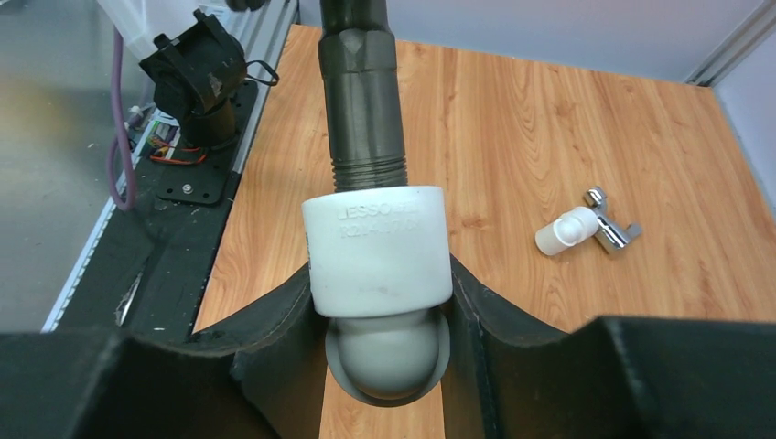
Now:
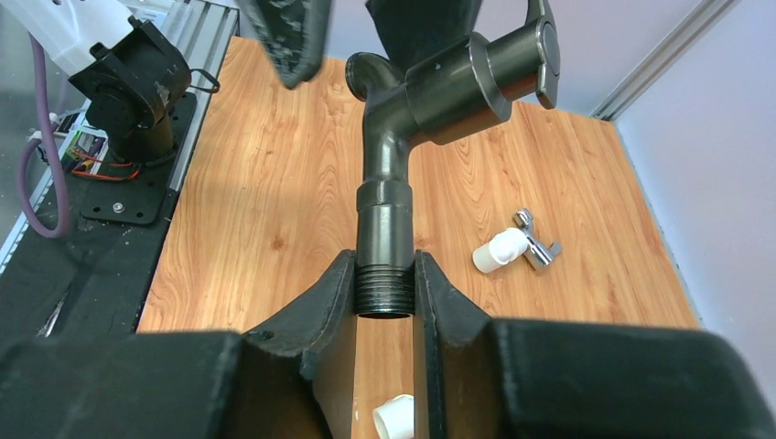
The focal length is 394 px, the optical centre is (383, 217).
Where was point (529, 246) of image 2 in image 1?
[600, 227]
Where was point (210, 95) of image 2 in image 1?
[269, 87]
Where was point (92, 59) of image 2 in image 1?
[155, 49]
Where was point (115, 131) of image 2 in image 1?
[177, 117]
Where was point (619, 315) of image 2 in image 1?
[714, 307]
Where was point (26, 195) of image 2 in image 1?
[113, 179]
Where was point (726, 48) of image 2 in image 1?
out of view
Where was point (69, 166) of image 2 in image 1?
[148, 153]
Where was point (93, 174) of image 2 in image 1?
[168, 159]
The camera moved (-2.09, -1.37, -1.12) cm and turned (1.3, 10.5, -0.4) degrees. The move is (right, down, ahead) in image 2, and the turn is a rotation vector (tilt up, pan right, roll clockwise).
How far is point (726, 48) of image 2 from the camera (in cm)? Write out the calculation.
Same point in image 1: out of view, so can't triangulate
Estimated depth ≈ 60.4 cm
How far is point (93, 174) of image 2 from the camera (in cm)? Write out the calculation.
Same point in image 1: (168, 159)
Lens distortion: small
Corrected for the turn = (168, 159) rotated by (-1.3, -10.5, 0.4) degrees = (64, 159)
Disparity in x = 64 - 93 = -29 px
Pixels from centre = 64 - 383 = -319 px
Depth = (focal length × move right - pixels from centre × move ahead) / disparity = (394 × (-2.09) - (-319) × (-1.12)) / (-29) = (-823.46 - 357.28) / (-29) = -1180.74 / (-29) = 40.7 cm
